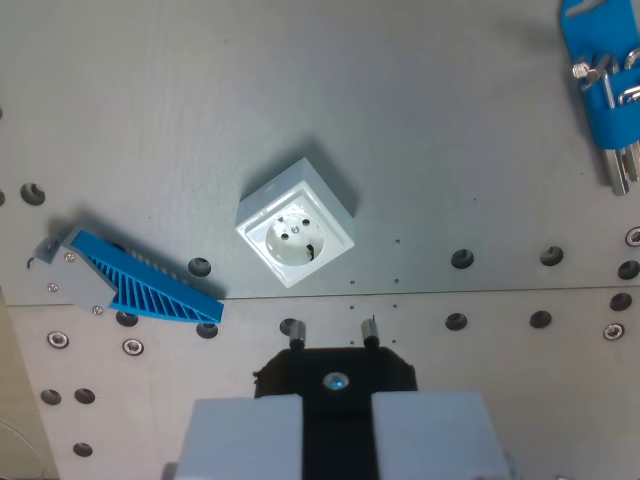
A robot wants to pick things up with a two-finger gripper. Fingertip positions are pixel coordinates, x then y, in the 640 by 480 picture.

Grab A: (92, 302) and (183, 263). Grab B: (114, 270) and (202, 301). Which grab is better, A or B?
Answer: A

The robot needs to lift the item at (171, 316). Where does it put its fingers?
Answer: [[121, 318], [165, 242]]

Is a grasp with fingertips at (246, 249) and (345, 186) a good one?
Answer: Yes

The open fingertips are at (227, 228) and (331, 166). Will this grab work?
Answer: Yes

